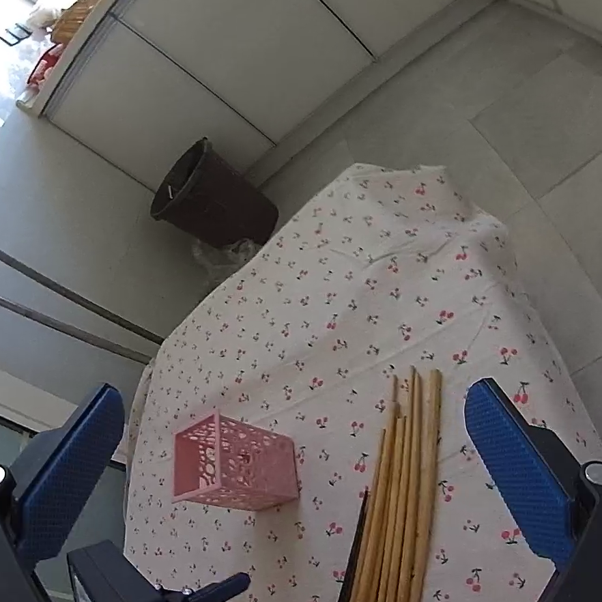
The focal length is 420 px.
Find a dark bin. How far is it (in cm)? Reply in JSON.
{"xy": [201, 195], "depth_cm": 103.6}
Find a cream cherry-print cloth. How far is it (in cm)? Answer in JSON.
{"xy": [388, 276], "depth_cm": 42.4}
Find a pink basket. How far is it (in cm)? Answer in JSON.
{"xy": [228, 463], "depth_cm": 32.8}
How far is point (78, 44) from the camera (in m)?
0.93
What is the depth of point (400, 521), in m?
0.28
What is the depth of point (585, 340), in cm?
46.1
